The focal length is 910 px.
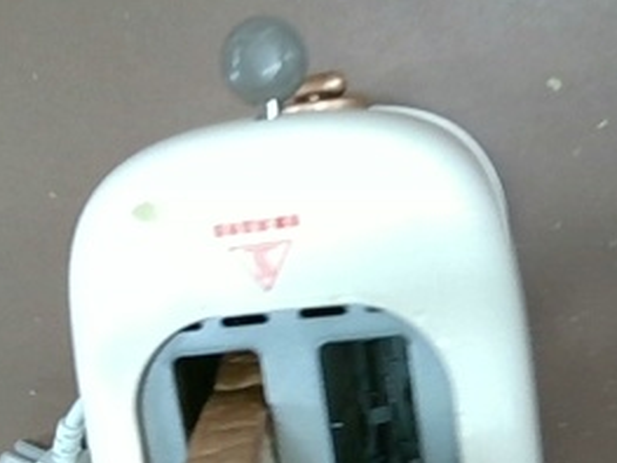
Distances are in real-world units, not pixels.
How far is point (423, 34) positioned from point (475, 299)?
7.15 inches

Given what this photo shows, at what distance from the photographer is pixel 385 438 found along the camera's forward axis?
26.3 centimetres

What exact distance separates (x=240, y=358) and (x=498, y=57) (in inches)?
7.21

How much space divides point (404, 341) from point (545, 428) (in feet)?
0.596

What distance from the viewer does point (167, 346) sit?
25.6cm

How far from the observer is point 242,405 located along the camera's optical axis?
10.02 inches

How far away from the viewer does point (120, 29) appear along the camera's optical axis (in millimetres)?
411

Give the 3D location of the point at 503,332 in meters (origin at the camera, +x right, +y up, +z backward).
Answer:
(0.053, -0.027, -0.242)

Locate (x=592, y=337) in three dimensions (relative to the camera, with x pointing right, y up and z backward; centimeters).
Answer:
(12.6, -4.7, -39.3)

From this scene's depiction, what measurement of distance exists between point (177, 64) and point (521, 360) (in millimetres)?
226

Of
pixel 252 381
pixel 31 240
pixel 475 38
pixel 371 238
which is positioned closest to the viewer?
pixel 371 238

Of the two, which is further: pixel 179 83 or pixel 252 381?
pixel 179 83

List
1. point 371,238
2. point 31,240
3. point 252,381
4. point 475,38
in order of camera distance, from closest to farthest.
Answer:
point 371,238 → point 252,381 → point 475,38 → point 31,240

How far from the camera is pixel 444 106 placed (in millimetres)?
393

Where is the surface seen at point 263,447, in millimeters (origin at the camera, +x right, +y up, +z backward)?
(-12, -58, -243)

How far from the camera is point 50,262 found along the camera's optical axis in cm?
42.7

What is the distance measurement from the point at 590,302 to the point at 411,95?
0.119 m

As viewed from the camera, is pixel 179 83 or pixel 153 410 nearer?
pixel 153 410

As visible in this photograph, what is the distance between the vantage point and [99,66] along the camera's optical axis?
0.414 meters

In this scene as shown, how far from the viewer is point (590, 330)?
0.393m

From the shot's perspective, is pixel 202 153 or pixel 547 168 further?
pixel 547 168

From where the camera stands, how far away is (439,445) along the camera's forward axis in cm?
24.6
